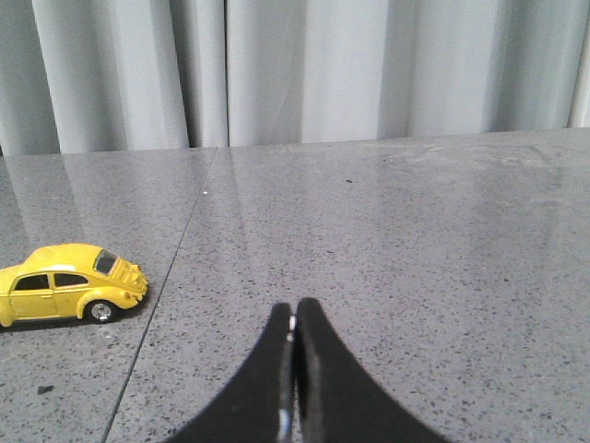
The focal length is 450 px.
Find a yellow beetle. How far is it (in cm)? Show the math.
Pixel: (78, 281)
Edges: (71, 243), (74, 315)
Span in pixels = √((74 − 71)² + (315 − 243)²) = 72 px
Actual span ≈ 4.6 cm
Depth = focal length × actual span / span in pixels = 450 × 4.6 / 72 = 28.8 cm
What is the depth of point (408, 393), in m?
0.22
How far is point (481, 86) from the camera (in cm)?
68.3
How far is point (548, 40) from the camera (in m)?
0.67
